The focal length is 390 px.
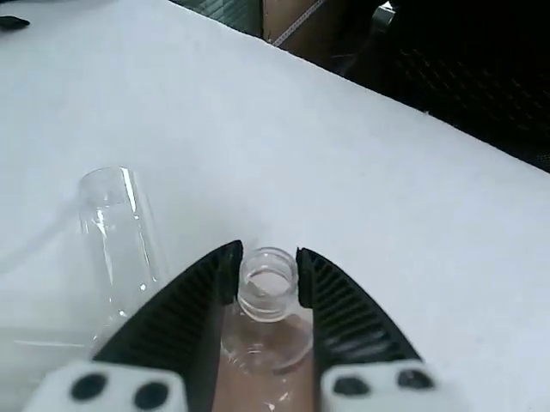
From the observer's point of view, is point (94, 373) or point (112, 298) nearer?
point (94, 373)

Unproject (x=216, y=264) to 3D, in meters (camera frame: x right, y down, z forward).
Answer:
(-0.020, 0.018, 0.117)

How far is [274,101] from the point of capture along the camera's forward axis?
31.9 cm

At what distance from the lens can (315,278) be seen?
4.83 inches

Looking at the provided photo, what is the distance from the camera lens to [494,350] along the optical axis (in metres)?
0.222

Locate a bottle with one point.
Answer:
(265, 291)

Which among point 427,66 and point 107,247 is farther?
point 427,66

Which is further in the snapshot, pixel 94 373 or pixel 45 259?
pixel 45 259

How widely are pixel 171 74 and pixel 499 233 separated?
0.284m

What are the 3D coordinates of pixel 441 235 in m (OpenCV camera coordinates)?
(0.105, 0.020, 0.259)

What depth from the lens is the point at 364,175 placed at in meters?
0.283

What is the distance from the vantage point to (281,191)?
27.4 centimetres

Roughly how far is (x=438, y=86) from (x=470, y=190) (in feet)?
0.537

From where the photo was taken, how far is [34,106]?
31.1 centimetres

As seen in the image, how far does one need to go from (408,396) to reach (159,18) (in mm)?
395

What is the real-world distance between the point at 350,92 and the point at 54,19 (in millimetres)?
290

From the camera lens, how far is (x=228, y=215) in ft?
0.866

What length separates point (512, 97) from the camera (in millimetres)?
355
